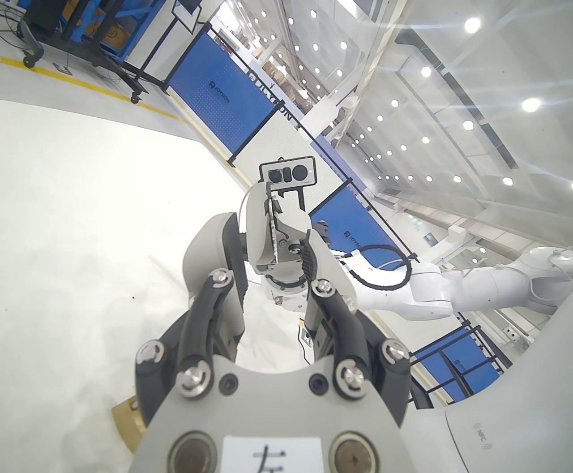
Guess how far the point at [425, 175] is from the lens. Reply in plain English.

Close to 18.5 ft.

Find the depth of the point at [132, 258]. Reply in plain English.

It's roughly 0.9 ft from the lens.

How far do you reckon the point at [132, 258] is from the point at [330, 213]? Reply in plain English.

9.9 ft

